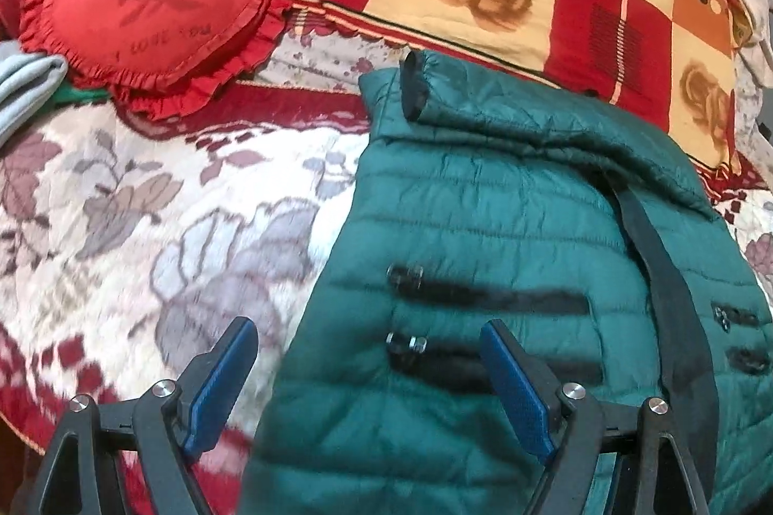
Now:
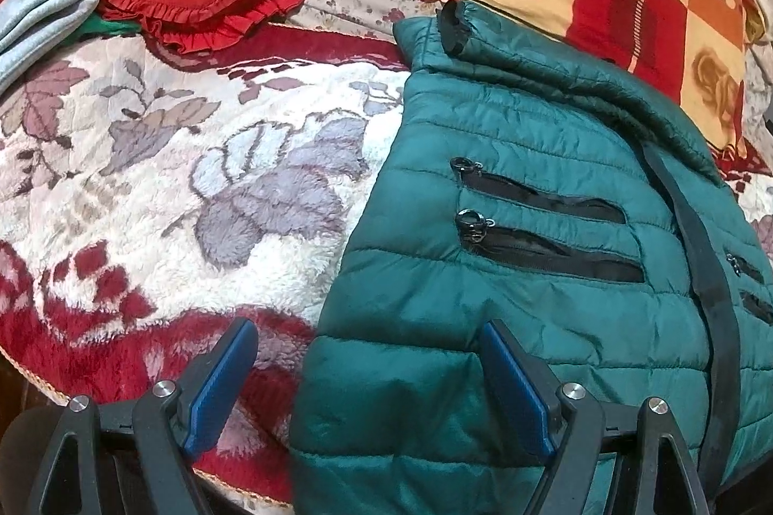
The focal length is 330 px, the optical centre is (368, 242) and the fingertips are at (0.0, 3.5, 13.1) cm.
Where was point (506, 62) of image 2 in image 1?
[469, 123]
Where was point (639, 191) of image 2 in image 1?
[611, 268]
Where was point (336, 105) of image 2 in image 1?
[286, 192]
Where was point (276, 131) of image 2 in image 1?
[227, 226]
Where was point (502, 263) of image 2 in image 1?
[432, 385]
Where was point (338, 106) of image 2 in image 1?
[288, 195]
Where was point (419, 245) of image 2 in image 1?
[347, 373]
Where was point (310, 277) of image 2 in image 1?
[250, 393]
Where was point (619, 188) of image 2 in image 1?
[587, 269]
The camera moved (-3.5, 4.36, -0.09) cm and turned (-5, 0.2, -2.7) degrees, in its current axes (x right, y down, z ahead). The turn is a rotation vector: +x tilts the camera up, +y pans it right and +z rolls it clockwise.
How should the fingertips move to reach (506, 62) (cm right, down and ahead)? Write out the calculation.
In image 1: (469, 123)
Lens distortion: too large to triangulate
Estimated depth: about 23.9 cm
Right of the camera: about 12.1 cm
Down from the camera: about -15.8 cm
From the fingertips = (right, down, depth) - fingertips = (12.1, -15.8, 23.9) - (0.0, 3.5, 13.1) = (12.1, -19.3, 10.8) cm
Is that point where the fingertips would close? no
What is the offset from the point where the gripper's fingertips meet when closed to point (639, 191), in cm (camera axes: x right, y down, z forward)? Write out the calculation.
In image 1: (611, 268)
Lens distortion: too large to triangulate
Estimated depth: about 16.7 cm
Right of the camera: about 18.6 cm
Down from the camera: about -3.5 cm
From the fingertips = (right, down, depth) - fingertips = (18.6, -3.5, 16.7) - (0.0, 3.5, 13.1) = (18.6, -7.0, 3.6) cm
Is that point where the fingertips would close? no
